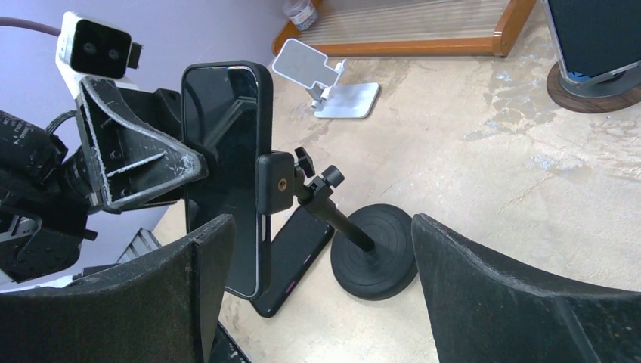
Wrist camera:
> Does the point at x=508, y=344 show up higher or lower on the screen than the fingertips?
lower
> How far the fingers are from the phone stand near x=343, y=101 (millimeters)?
418 mm
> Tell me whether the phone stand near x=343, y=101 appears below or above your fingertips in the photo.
above
